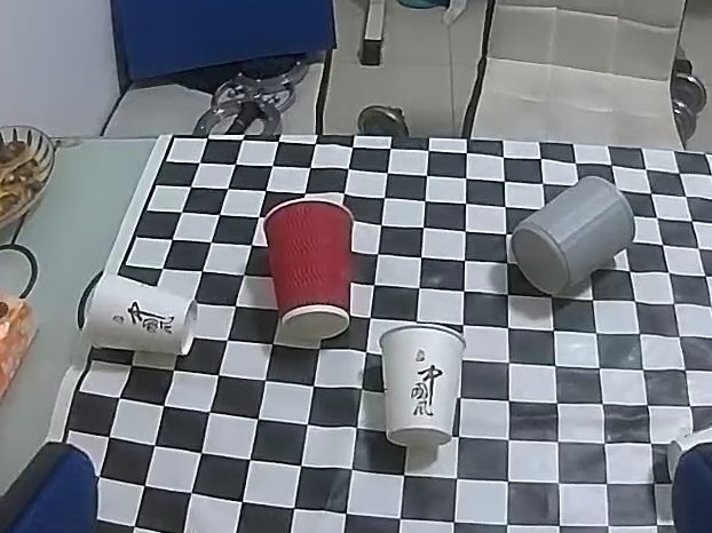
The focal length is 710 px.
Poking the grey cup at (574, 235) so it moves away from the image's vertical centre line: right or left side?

left

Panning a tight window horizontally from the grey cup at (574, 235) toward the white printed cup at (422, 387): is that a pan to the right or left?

left

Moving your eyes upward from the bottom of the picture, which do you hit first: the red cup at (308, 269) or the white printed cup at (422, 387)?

the white printed cup

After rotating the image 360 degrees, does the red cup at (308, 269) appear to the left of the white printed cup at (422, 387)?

yes

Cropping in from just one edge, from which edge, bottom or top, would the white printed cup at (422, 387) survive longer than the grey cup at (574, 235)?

top

